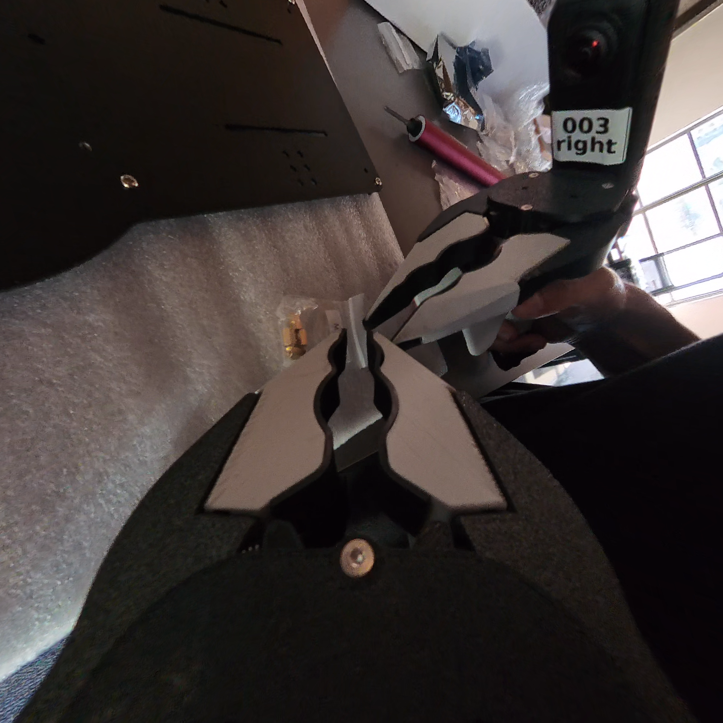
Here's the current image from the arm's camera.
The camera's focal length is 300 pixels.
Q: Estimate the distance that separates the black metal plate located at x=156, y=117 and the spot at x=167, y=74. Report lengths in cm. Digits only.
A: 2.5
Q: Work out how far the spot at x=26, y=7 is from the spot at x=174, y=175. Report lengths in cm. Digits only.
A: 6.3
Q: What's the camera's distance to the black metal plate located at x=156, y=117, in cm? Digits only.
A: 12.4
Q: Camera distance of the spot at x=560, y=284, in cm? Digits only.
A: 17.9
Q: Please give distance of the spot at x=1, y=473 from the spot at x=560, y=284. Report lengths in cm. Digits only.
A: 24.9
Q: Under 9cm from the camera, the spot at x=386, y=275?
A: No.
